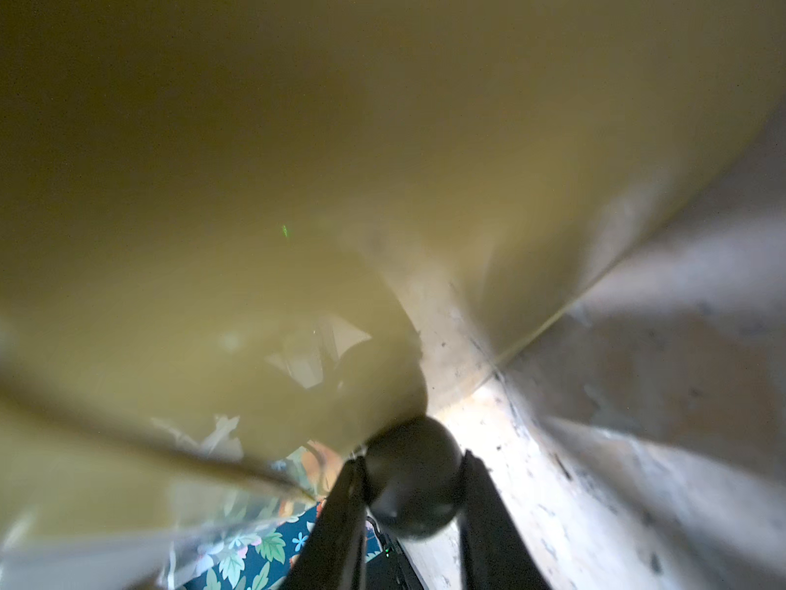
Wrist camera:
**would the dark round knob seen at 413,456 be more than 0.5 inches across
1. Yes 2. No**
1. Yes

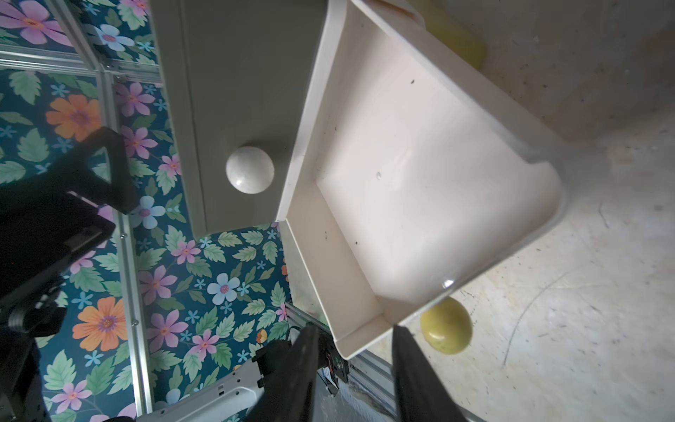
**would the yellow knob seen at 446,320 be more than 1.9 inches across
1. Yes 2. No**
2. No

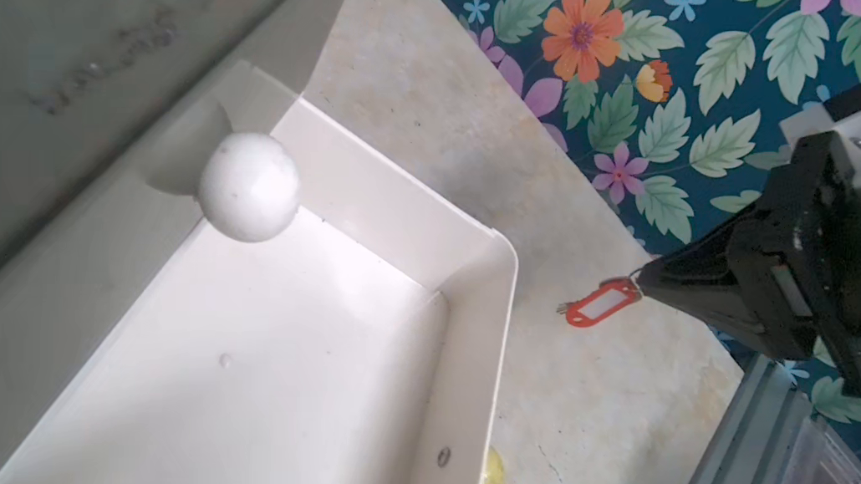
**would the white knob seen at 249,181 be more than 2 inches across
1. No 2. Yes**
1. No

